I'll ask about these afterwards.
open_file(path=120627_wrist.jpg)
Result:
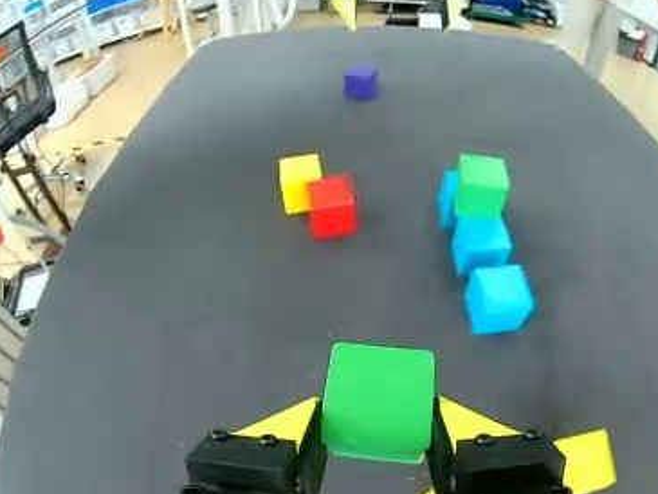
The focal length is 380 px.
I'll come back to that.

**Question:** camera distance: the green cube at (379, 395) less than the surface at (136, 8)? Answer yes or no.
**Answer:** yes

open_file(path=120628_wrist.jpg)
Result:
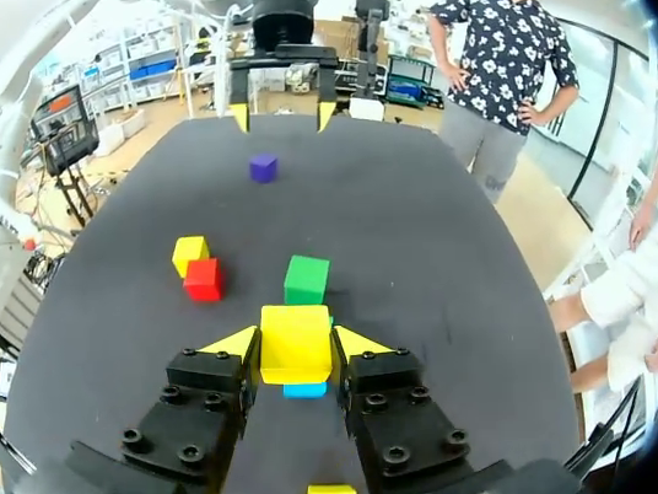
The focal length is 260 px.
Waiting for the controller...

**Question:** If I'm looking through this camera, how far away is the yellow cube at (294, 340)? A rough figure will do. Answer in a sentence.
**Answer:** The camera is 10 cm from the yellow cube at (294, 340).

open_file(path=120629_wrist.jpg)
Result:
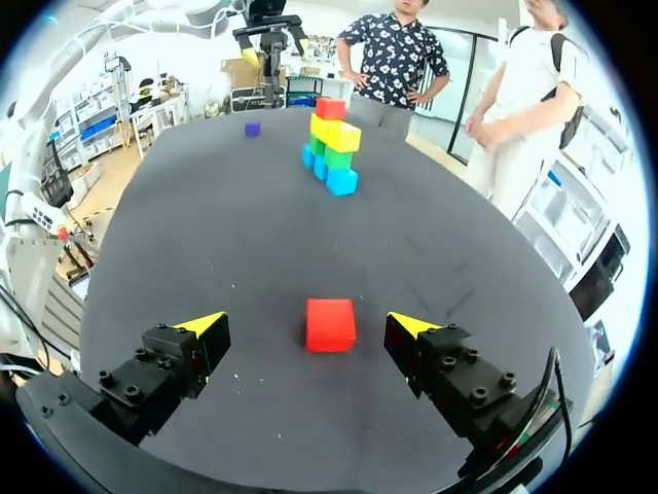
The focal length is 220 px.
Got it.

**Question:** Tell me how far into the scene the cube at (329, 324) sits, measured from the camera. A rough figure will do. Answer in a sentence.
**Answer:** I'd estimate 13 cm.

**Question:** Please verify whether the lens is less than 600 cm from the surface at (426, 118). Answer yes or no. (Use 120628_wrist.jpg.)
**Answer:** yes

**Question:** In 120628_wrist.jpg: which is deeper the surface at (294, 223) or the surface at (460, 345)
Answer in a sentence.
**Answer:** The more distant is the surface at (294, 223).

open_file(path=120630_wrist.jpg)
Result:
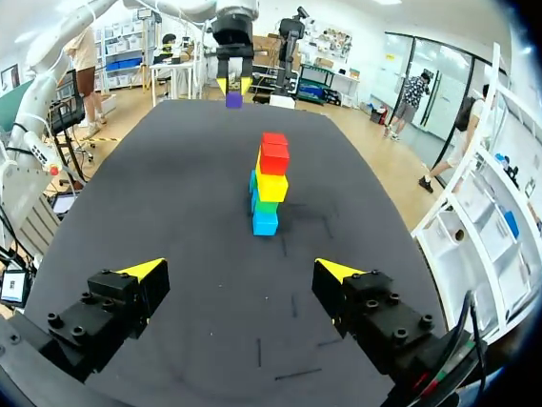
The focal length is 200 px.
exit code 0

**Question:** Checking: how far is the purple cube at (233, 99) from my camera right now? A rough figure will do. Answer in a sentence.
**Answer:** It's about 35 cm away.

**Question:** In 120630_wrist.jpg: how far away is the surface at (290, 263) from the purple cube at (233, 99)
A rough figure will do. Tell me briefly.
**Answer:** 31 cm or so.

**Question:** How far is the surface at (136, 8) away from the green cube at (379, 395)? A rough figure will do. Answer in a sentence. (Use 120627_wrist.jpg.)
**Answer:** It comes to 470 cm.

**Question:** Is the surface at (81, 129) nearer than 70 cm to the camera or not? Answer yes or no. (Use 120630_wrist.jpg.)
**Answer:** no

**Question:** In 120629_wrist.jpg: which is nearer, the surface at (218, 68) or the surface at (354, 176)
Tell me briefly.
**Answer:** Going with the surface at (354, 176).

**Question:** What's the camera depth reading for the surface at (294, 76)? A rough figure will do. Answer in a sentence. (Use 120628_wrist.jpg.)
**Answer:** I'd say 309 cm.

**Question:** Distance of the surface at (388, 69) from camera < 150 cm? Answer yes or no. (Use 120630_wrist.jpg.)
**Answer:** no

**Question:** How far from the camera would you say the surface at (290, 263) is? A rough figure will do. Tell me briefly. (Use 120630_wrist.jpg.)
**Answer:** Around 27 cm.

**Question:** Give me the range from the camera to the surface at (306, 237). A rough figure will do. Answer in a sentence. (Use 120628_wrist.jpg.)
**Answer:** I'd say 30 cm.

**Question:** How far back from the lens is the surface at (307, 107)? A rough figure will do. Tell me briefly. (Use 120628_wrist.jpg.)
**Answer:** 278 cm, roughly.

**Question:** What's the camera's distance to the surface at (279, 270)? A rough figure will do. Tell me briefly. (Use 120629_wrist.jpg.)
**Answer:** Roughly 19 cm.

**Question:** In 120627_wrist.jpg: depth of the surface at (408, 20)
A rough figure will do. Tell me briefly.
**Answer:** 265 cm from the camera.

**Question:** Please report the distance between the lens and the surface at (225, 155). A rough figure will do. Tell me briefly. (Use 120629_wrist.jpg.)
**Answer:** Approximately 36 cm.

